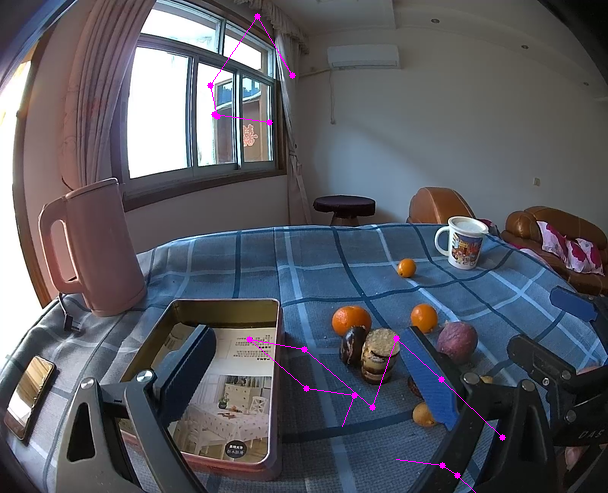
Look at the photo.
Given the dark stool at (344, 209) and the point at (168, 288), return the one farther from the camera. The dark stool at (344, 209), I'd say.
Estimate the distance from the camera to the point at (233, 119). 1.62 metres from the camera.
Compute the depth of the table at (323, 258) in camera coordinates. Close to 0.46 metres.
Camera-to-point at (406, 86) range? 1.81 metres, roughly.
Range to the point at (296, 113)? Its depth is about 2.20 metres.
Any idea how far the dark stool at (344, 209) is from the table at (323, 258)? Around 1.77 metres.
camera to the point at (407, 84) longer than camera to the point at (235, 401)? Yes
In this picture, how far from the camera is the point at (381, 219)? It's about 2.56 metres away.
